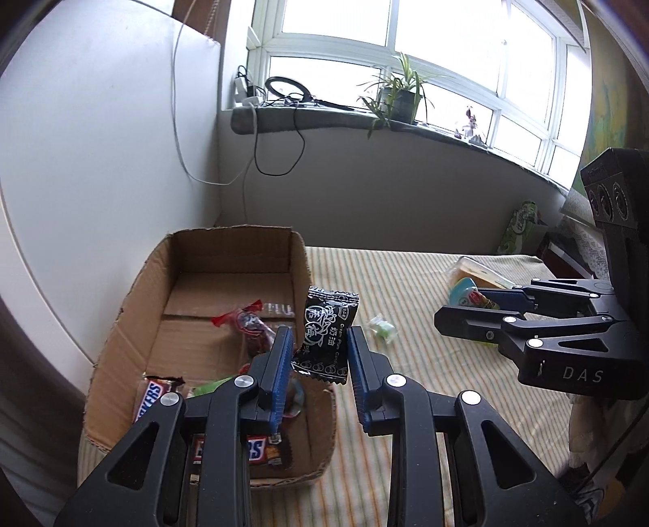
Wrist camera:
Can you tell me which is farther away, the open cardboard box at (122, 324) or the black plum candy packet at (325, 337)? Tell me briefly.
Probably the open cardboard box.

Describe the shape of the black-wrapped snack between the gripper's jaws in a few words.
Roughly rectangular

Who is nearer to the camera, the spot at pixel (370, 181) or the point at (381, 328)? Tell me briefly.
Looks like the point at (381, 328).

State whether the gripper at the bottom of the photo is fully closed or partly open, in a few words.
Partly open

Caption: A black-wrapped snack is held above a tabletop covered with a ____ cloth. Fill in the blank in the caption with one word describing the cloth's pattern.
Striped

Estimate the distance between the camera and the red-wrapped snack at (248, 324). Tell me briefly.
20.6 cm.

